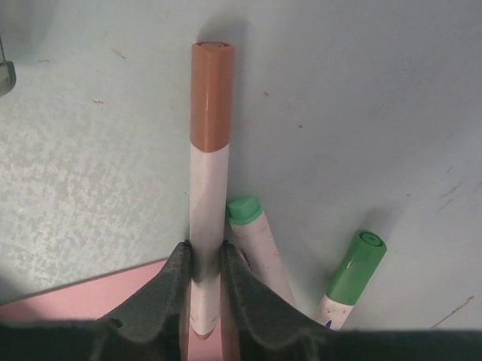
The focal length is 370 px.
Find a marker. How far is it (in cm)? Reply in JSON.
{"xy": [367, 247], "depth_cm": 13.8}
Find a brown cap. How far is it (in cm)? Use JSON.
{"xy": [213, 53], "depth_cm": 10.1}
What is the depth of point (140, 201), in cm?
13.9
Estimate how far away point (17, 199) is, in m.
0.139
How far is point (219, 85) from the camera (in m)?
0.106
